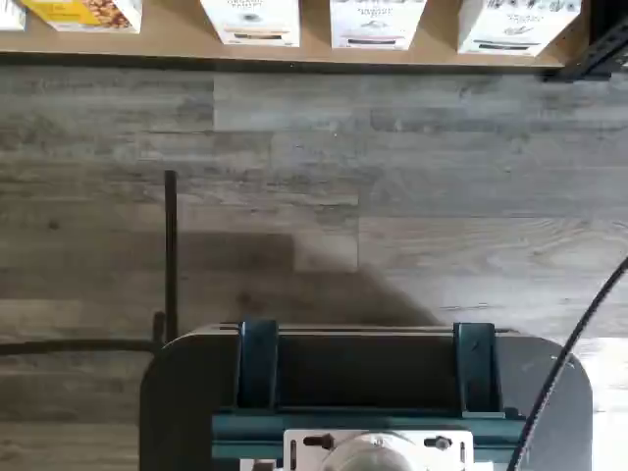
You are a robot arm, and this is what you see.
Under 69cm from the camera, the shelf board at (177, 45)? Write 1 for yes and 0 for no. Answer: 0
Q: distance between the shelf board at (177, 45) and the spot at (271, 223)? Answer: ~31.5cm
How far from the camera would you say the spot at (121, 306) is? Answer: ~101.1cm
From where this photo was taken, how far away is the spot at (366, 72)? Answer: ~98.7cm
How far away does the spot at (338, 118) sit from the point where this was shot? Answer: ~99.5cm
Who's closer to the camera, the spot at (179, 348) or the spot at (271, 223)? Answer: the spot at (179, 348)
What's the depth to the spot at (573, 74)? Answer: ~94.5cm
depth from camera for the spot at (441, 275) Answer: ~99.1cm
